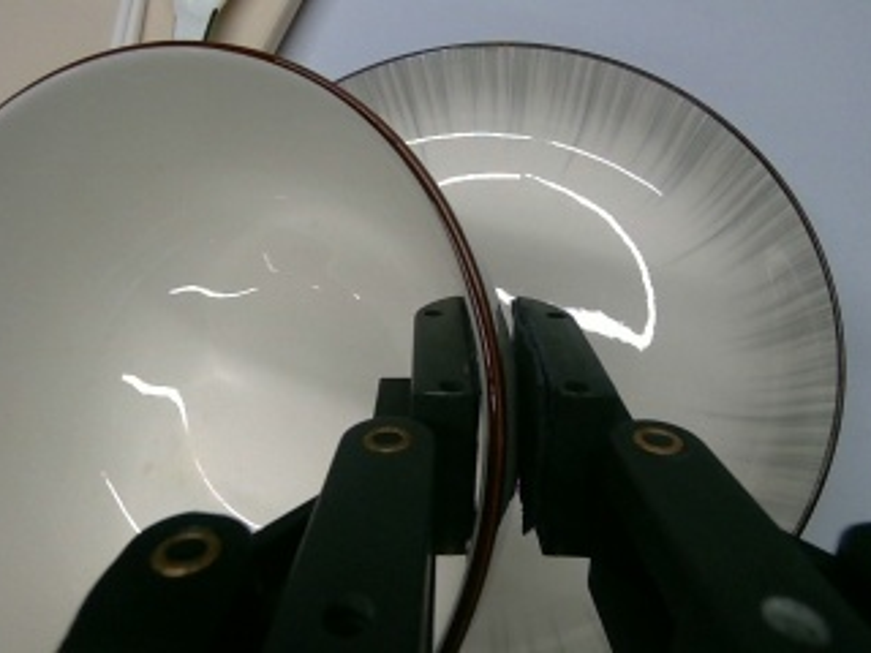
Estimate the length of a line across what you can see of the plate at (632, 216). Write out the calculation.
True size ≈ 14.9 cm
Edges: (428, 52), (840, 404)
Size in pixels = √((840 - 428)² + (404 - 52)²) = 542 px
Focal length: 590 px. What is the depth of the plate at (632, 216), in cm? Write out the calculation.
Depth = focal length × true size / size in pixels = 590 × 14.9 / 542 = 16.2 cm
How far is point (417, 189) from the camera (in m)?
0.10
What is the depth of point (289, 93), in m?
0.10
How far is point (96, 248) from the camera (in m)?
0.16
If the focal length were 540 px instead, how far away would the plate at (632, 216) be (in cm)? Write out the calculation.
Depth = focal length × true size / size in pixels = 540 × 14.9 / 542 = 14.8 cm
